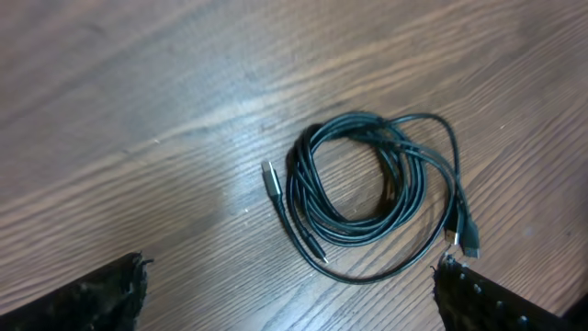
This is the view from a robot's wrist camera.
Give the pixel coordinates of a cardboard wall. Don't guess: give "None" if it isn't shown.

None

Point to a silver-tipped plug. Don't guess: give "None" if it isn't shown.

(269, 175)

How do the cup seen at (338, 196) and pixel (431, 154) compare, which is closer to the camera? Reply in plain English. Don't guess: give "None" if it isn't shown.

None

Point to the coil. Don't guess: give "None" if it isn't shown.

(354, 124)

